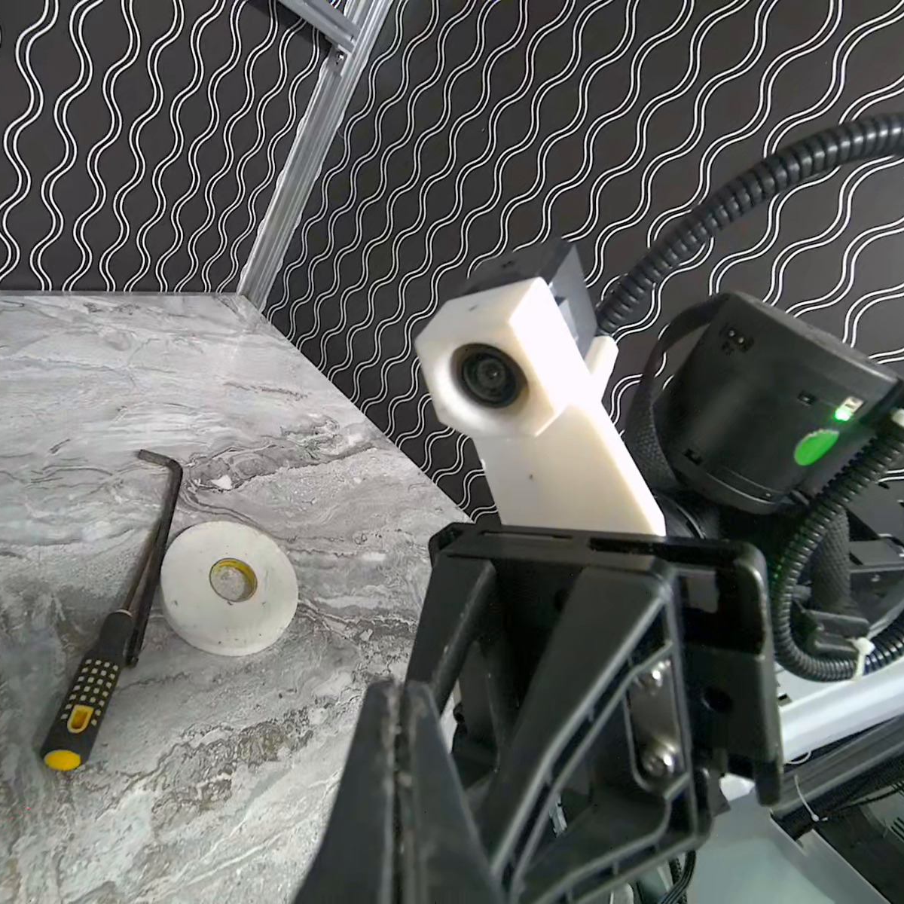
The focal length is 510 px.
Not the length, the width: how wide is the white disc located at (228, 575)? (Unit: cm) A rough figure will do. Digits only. 11
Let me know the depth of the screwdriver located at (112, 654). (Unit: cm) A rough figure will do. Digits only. 33
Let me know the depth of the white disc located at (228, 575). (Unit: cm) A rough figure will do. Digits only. 45
